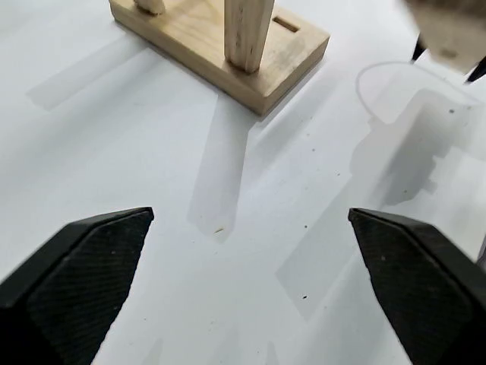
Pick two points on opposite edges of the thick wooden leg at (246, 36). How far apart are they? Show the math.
Actual size ~ 3.9 cm
Opposite edges: (225, 36), (266, 36)
Size in pixels = 266 - 225 = 41 px
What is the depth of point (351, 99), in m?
0.270
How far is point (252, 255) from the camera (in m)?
0.196
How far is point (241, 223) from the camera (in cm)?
20.6
